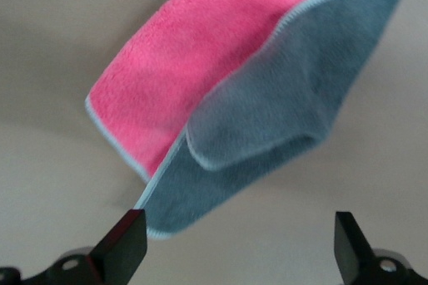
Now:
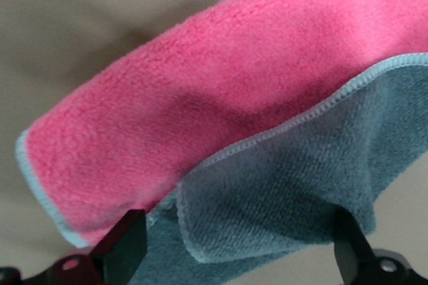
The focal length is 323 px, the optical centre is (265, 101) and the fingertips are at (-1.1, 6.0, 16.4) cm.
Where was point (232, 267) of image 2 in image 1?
[242, 179]
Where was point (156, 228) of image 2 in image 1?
[181, 152]
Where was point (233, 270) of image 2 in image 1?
[243, 181]
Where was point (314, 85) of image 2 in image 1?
[259, 32]
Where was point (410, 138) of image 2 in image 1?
[344, 56]
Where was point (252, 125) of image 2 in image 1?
[224, 69]
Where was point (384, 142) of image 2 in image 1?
[324, 64]
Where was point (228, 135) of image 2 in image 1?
[210, 79]
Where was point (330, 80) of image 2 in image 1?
[269, 26]
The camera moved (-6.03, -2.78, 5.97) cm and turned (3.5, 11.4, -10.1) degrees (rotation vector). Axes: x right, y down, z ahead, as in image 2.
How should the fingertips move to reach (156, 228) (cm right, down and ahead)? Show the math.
Match in image 1: (181, 152)
Lens distortion: small
Corrected for the turn = (181, 152) rotated by (-3.5, -11.4, 10.1) degrees = (96, 154)
Disparity in y = 154 − 228 = -74 px
Pixels from centre = 154 − 101 = 53 px
Depth = (focal length × move down − pixels from centre × move ahead) ÷ disparity = (323 × (-2.78) − 53 × 5.97) ÷ (-74) = (-897.94 − 316.41) ÷ (-74) = -1214.35 ÷ (-74) = 16.4 cm
Right of the camera = (x − centre x) × depth ÷ focal length = (156 − 265) × 16.4 ÷ 323 = -5.5 cm
Down from the camera = (y − centre y) × depth ÷ focal length = (228 − 101) × 16.4 ÷ 323 = 6.4 cm
From the fingertips = (right, down, depth) − fingertips = (-5.5, 6.4, 16.4) − (-1.1, 6.0, 16.4) = (-4.4, 0.4, 0.0) cm
Between the fingers? maybe
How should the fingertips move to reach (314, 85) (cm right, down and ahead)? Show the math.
Match in image 1: (259, 32)
Lens distortion: small
Corrected for the turn = (259, 32) rotated by (-3.5, -11.4, 10.1) degrees = (205, 46)
Disparity in x = 205 − 314 = -109 px
Pixels from centre = 205 − 265 = -60 px
Depth = (focal length × move right − pixels from centre × move ahead) ÷ disparity = (323 × (-6.03) − (-60) × 5.97) ÷ (-109) = (-1947.69 − (-358.2)) ÷ (-109) = -1589.49 ÷ (-109) = 14.6 cm
Right of the camera = (x − centre x) × depth ÷ focal length = (314 − 265) × 14.6 ÷ 323 = 2.2 cm
Down from the camera = (y − centre y) × depth ÷ focal length = (85 − 101) × 14.6 ÷ 323 = -0.7 cm
From the fingertips = (right, down, depth) − fingertips = (2.2, -0.7, 14.6) − (-1.1, 6.0, 16.4) = (3.3, -6.7, -1.8) cm
Between the fingers? no
